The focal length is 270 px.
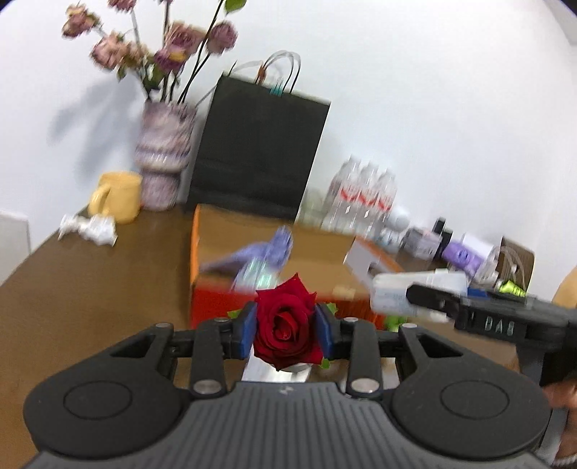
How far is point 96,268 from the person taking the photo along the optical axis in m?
0.314

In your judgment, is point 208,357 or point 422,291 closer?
point 208,357

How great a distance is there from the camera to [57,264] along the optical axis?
11.19 inches

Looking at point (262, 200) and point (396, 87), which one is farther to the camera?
point (396, 87)

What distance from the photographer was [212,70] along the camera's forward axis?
553mm

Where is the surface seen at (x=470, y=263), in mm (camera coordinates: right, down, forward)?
(550, 64, 674)

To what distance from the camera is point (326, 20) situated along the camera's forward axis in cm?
54.0

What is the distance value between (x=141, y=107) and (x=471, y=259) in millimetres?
1016

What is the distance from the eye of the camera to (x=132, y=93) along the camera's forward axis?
1.742 ft

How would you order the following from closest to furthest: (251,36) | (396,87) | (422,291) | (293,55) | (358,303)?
(422,291)
(358,303)
(251,36)
(293,55)
(396,87)

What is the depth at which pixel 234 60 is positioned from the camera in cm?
55.2

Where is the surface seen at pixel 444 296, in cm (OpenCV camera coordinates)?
(11.6, 4.0, 17.2)

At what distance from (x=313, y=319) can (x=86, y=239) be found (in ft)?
1.412

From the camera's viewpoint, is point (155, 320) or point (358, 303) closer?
point (155, 320)

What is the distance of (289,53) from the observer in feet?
1.871

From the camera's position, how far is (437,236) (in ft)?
2.785

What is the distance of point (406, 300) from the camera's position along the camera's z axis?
210mm

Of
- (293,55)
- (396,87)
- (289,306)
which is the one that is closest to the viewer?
(289,306)

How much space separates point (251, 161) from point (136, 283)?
0.363 m

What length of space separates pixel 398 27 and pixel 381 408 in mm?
914

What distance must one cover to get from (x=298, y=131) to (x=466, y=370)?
0.578 meters

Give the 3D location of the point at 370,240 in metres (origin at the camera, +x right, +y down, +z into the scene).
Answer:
(0.264, -0.004, 0.824)

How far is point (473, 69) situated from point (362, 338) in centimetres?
109.3
